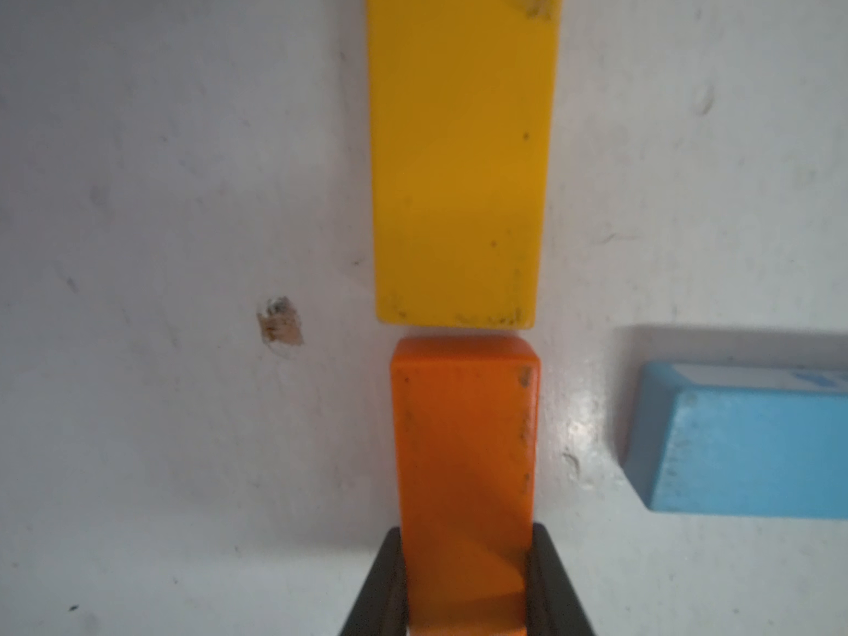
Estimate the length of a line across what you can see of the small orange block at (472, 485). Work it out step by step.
Real span ≈ 2.7 cm
Edge pixels: (398, 485), (534, 485)
Apparent span = 534 - 398 = 136 px
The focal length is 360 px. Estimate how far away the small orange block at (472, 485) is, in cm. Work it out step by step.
Depth = focal length * real span / apparent span = 360 * 2.7 / 136 = 7.1 cm
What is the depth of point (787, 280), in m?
0.076
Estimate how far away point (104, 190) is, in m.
0.074
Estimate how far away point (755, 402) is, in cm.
7.1
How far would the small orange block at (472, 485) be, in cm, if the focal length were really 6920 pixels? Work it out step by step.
Depth = focal length * real span / apparent span = 6920 * 2.7 / 136 = 137.4 cm
